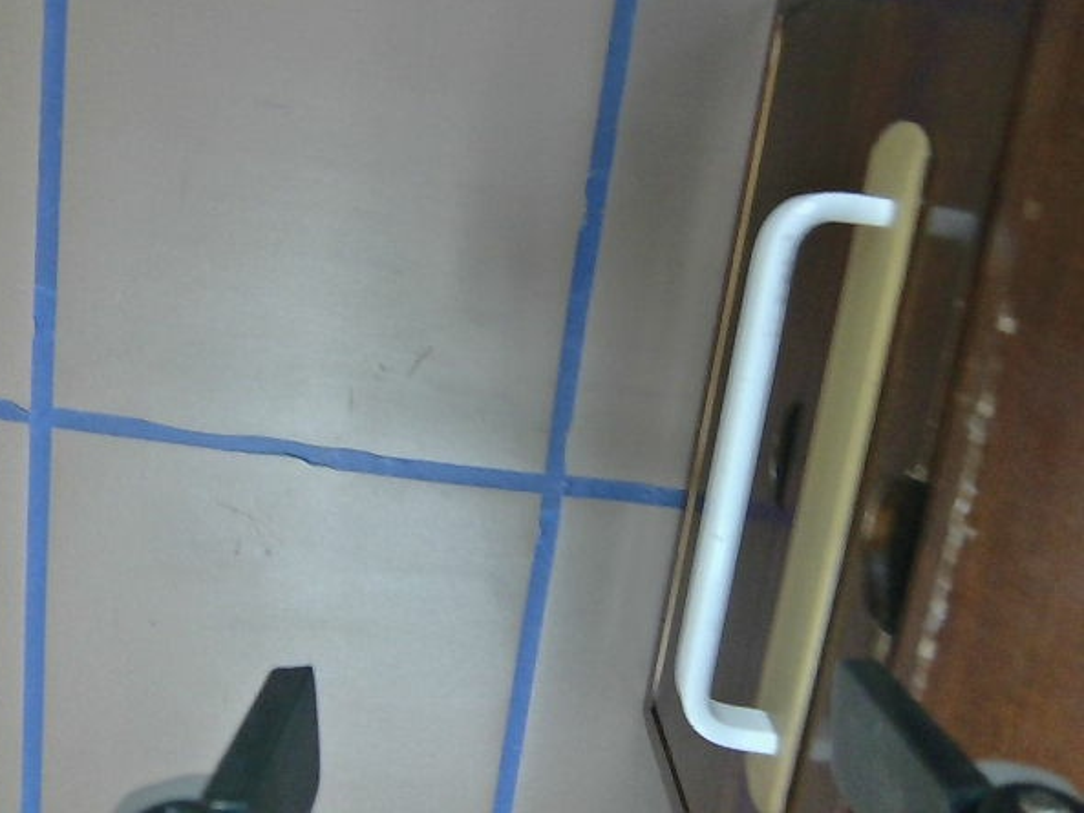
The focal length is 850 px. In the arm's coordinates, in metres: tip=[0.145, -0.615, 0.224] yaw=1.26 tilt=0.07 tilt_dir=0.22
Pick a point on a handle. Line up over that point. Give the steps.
Handle: at (744, 729)
Going straight down, the gripper lands at: (516, 412)
Offset right in the picture: about 0.061 m
Offset up in the picture: about -0.065 m
Picture right, in the arm's axes = (cos(yaw), sin(yaw)) = (cos(1.26), sin(1.26)) = (0.306, 0.952)
Picture up, in the arm's axes = (-sin(yaw), cos(yaw)) = (-0.952, 0.306)
Move = offset right * picture right + offset up * picture up = 0.061 * (0.306, 0.952) + (-0.065) * (-0.952, 0.306) = (0.081, 0.038) m
Target = tip + move = (0.145, -0.615) + (0.081, 0.038) = (0.226, -0.577) m
Distance to move = sqrt(0.081^2 + 0.038^2) = 0.089 m
Lined up already (within 0.02 m)? 0.089 >= 0.02, so no
